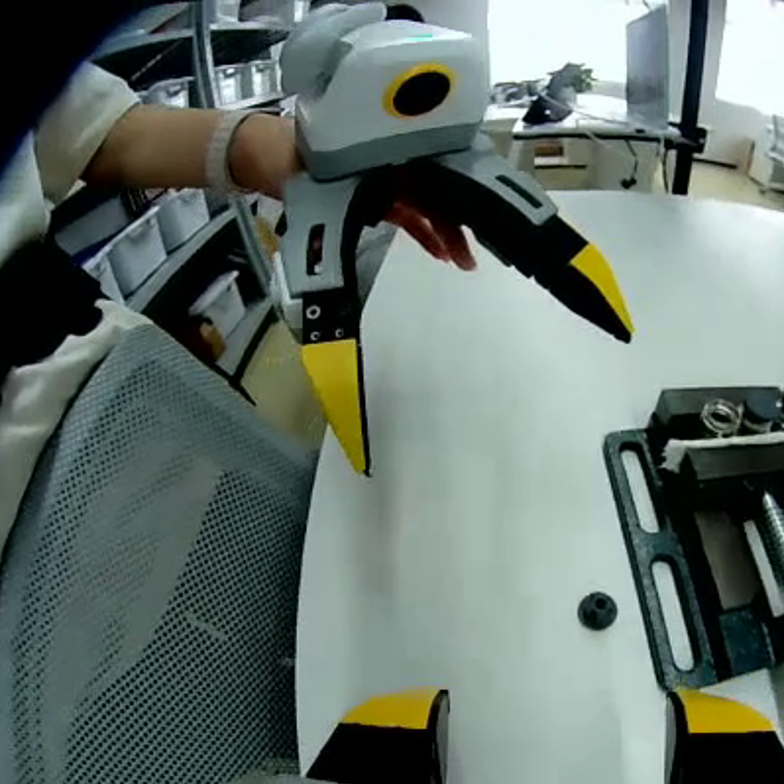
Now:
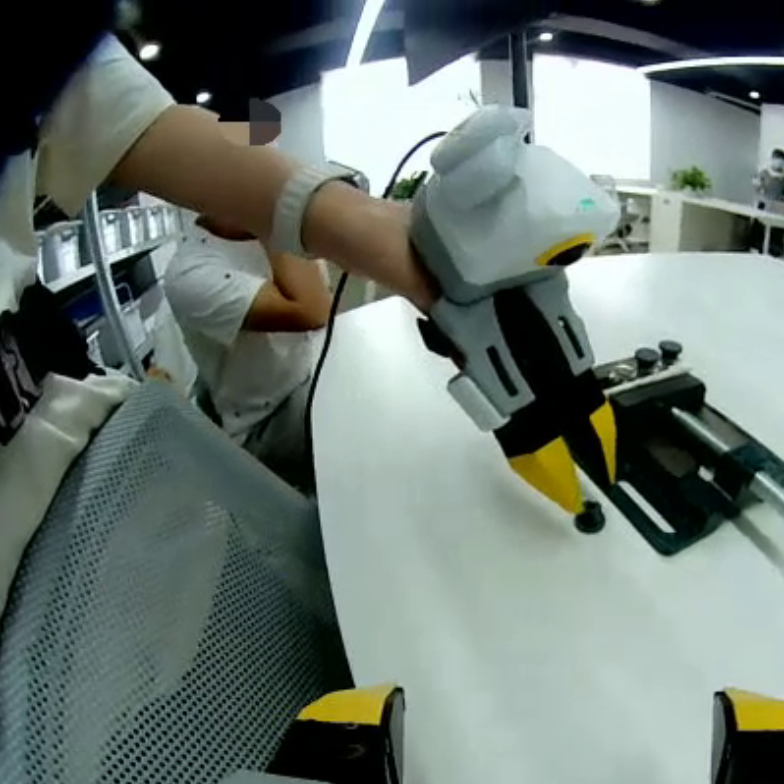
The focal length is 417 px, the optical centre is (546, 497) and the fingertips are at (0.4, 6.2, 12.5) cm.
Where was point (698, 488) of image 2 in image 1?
[739, 634]
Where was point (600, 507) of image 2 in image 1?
[612, 606]
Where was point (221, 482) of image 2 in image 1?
[205, 439]
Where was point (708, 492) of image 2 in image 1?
[748, 645]
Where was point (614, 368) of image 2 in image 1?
[711, 403]
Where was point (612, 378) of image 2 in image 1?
[703, 419]
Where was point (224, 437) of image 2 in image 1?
[214, 387]
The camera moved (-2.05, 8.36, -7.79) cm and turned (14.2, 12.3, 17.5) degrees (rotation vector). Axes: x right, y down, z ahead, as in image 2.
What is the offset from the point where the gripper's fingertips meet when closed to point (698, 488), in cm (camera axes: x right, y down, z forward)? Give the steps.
Match in image 1: (739, 634)
Lens distortion: large, but it has little effect on this depth
With the camera's turn undone = (739, 634) rotated by (-14.2, -12.3, -17.5) degrees = (700, 686)
Disparity in y = 686 - 488 = 198 px
Pixels from centre = 686 - 497 = 189 px
Depth = (focal length · move down - pixels from centre · move ahead) / disparity = (417 · 8.36 - 189 · (-7.79)) / 198 = (3486.12 - (-1472.31)) / 198 = 4958.43 / 198 = 25.0 cm
Right of the camera ≈ 9.6 cm
Down from the camera ≈ -0.6 cm
From the fingertips = (right, down, depth) - fingertips = (9.6, -0.6, 25.0) - (0.4, 6.2, 12.5) = (9.2, -6.8, 12.5) cm
Would the fingertips close on that exact spot? no
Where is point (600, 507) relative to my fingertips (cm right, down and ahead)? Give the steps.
Match in image 1: (612, 606)
Lens distortion: small
With the camera's turn undone = (612, 606) rotated by (-14.2, -12.3, -17.5) degrees = (573, 708)
Disparity in y = 708 - 507 = 201 px
Pixels from centre = 708 - 497 = 211 px
Depth = (focal length · move down - pixels from centre · move ahead) / disparity = (417 · 8.36 - 211 · (-7.79)) / 201 = (3486.12 - (-1643.69)) / 201 = 5129.81 / 201 = 25.5 cm
Right of the camera = (x - centre x) · depth / focal length = (600 - 546) · 25.5 / 417 = 3.3 cm
Down from the camera = (y - centre y) · depth / focal length = (507 - 497) · 25.5 / 417 = 0.6 cm
From the fingertips = (right, down, depth) - fingertips = (3.3, 0.6, 25.5) - (0.4, 6.2, 12.5) = (2.9, -5.6, 13.0) cm
Would the fingertips close on that exact spot? no
